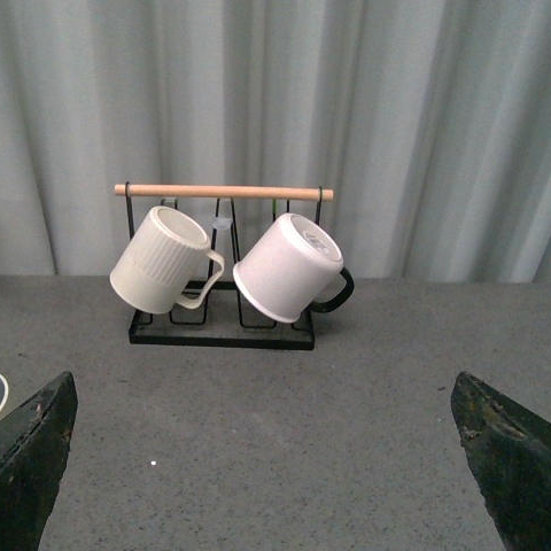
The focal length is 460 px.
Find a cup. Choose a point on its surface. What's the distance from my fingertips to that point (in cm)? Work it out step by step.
Where the fingertips would meet: at (253, 383), depth: about 10.0 cm
Cup: at (164, 253), depth: about 47.5 cm
Ahead = object depth - fingertip depth = 47.5 - 10.0 = 37.5 cm
Right of the fingertips: about -6.3 cm
Down from the fingertips: about -5.1 cm
Distance = sqrt(ahead^2 + right^2 + down^2) = sqrt(37.5^2 + (-6.3)^2 + (-5.1)^2) = 38.4 cm
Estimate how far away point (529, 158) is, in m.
0.625
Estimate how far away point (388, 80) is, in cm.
57.7
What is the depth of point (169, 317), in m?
0.589
